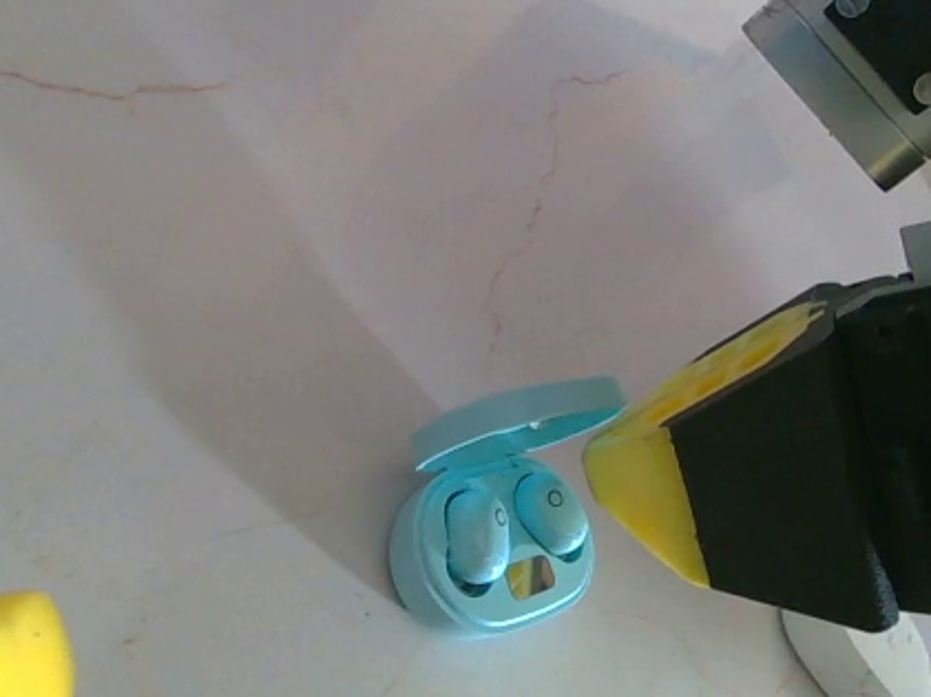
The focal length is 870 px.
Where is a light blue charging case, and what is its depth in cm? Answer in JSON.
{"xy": [480, 443], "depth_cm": 20.4}
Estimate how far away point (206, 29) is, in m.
0.250
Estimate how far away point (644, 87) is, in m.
0.430
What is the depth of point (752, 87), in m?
0.536
